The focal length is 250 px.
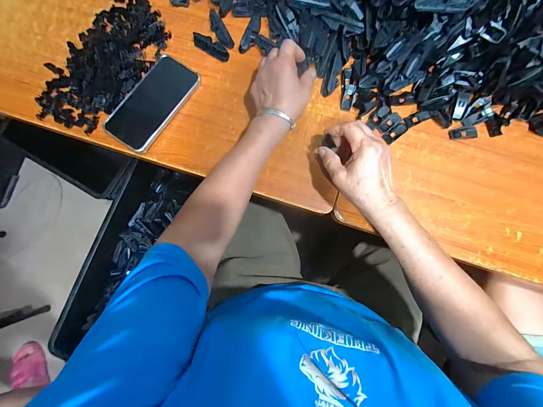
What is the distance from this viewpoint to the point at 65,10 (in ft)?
1.544

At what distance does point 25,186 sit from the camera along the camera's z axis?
1019 millimetres

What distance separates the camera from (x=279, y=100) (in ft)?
1.132

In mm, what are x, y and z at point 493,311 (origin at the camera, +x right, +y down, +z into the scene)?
(243, 118, 270)

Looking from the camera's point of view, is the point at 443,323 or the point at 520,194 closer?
the point at 443,323

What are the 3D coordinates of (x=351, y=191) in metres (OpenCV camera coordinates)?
(0.104, -0.016, 0.321)

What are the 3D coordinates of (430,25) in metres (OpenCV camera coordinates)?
(0.251, -0.283, 0.391)

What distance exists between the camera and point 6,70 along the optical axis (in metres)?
0.450

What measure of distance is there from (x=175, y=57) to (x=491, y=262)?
61.5 centimetres

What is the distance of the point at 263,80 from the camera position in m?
0.355

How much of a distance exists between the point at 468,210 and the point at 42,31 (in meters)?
0.814

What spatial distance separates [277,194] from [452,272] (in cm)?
24.7

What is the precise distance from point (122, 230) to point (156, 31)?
0.542 m

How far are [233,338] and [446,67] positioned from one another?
0.498m

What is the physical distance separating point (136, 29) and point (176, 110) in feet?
0.586

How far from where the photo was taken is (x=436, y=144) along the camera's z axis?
0.398 metres

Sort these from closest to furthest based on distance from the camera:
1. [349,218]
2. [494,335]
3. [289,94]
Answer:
[494,335] < [289,94] < [349,218]

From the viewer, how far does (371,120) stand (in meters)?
0.400

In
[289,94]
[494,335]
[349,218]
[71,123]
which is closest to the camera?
[494,335]

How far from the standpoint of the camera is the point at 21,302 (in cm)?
103.8

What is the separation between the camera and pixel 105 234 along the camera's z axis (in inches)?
27.01

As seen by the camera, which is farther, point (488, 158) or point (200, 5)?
point (200, 5)

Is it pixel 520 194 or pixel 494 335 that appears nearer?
pixel 494 335
